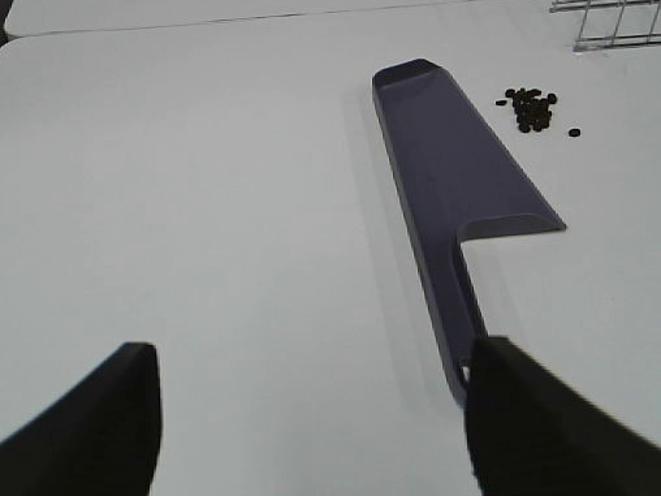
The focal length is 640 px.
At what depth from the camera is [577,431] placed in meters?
0.09

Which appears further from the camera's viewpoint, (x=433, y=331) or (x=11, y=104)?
(x=11, y=104)

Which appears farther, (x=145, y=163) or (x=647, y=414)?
(x=145, y=163)

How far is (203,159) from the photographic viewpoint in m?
0.54

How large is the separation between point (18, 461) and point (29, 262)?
43.6 centimetres

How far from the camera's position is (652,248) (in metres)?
0.47

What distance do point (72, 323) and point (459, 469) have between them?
0.875 ft

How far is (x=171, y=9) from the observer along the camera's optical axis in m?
0.70

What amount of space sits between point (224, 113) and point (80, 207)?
0.15m

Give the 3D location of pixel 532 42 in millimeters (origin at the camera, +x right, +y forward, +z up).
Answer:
(201, 642, 205)

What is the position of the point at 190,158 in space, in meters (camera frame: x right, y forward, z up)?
(-0.120, 0.542, 0.077)

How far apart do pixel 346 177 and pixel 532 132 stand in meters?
0.17

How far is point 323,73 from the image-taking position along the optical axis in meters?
0.62

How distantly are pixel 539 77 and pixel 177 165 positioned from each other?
345mm

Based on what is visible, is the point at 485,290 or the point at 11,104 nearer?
the point at 485,290

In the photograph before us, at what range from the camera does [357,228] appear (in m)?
0.49

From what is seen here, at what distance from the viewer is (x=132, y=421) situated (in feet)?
0.34

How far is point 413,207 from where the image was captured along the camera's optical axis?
1.634 ft

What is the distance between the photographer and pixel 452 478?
0.37 metres

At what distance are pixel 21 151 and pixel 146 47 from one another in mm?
176

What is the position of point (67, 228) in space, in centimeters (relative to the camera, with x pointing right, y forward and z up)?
(-20.4, 49.3, 1.5)
